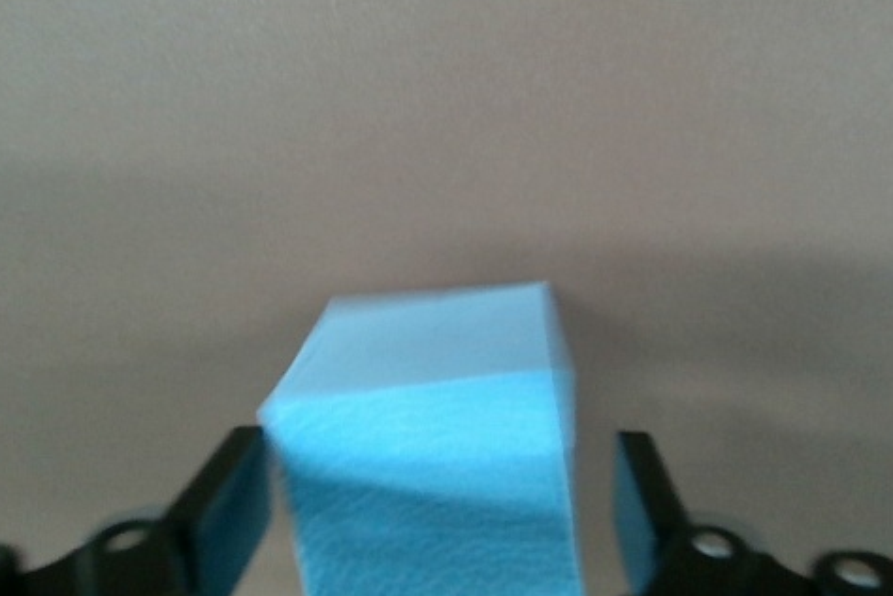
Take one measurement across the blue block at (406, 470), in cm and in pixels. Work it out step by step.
Physical size ~ 5.4 cm
Edges: (286, 477), (572, 461)
Size in the image = sqrt((572 - 286)**2 + (477 - 461)**2) = 286 px
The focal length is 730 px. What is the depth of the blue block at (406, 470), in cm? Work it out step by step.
Depth = focal length * physical size / size in the image = 730 * 5.4 / 286 = 13.8 cm
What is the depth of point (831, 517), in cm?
20.2
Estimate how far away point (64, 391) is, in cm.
20.5
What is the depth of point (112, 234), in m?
0.200
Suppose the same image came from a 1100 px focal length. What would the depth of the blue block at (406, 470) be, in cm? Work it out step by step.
Depth = focal length * physical size / size in the image = 1100 * 5.4 / 286 = 20.8 cm
